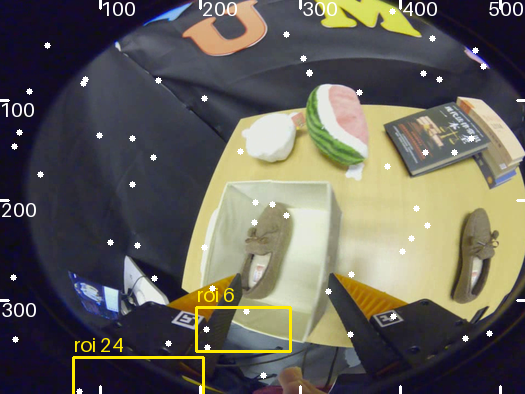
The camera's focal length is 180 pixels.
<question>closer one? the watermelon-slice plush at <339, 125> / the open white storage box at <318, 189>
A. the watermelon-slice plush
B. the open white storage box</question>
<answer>B.</answer>
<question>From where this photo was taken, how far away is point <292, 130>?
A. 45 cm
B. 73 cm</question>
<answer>A.</answer>
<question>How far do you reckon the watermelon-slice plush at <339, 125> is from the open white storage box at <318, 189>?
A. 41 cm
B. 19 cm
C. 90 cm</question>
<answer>B.</answer>
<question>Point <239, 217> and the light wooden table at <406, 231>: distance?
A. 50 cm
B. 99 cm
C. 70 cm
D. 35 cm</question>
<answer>D.</answer>
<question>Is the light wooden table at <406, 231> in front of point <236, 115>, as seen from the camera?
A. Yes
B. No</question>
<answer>A.</answer>
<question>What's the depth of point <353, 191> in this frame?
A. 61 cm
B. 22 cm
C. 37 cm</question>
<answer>C.</answer>
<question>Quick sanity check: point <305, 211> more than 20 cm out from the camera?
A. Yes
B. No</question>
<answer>A.</answer>
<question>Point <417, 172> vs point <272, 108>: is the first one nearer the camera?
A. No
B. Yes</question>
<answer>B.</answer>
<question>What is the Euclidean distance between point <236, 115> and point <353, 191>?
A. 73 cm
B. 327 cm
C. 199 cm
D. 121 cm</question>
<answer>A.</answer>
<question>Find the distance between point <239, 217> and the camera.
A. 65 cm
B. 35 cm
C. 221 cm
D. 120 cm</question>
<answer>B.</answer>
